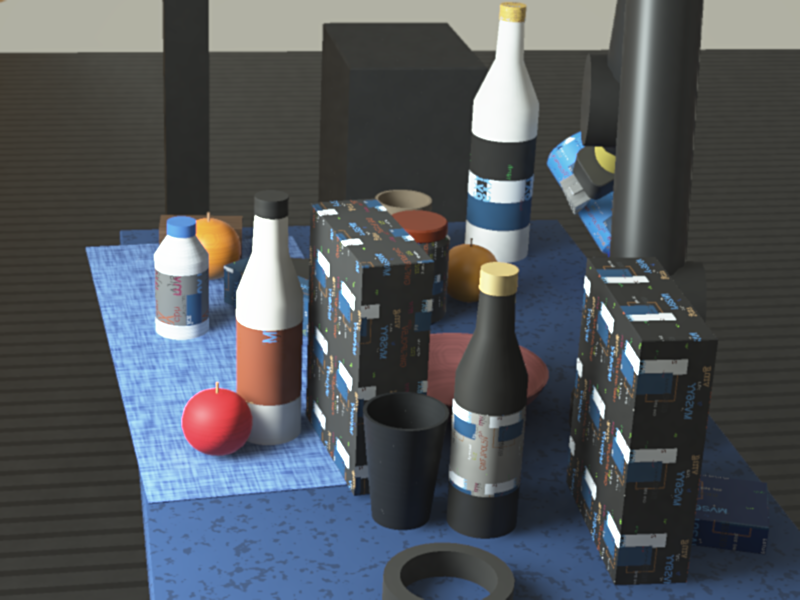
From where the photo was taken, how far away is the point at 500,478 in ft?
4.44

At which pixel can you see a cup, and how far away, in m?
(403, 456), 1.344 m

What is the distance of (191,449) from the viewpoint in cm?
149.1

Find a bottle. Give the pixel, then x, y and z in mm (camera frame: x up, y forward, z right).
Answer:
(503, 147), at (176, 1897, 119)

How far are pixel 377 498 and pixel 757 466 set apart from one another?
6.804 ft

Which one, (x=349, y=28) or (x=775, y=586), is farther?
(x=349, y=28)

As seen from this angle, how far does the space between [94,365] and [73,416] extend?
0.24m

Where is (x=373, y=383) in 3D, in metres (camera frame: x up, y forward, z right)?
(-0.070, 1.387, -0.022)

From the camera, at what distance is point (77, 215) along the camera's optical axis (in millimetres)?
4460

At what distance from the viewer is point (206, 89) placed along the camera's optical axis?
3719 mm

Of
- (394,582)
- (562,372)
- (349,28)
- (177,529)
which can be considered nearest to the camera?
(394,582)

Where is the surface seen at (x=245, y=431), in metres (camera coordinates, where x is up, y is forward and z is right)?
(-0.117, 1.465, -0.138)

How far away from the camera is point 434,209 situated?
127.17 inches

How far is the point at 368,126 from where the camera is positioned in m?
3.14

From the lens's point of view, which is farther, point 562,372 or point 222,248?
point 222,248

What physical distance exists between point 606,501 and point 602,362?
113 millimetres

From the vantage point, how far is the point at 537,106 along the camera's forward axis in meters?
1.90

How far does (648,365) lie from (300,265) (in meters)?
0.72

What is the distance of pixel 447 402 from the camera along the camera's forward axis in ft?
5.24
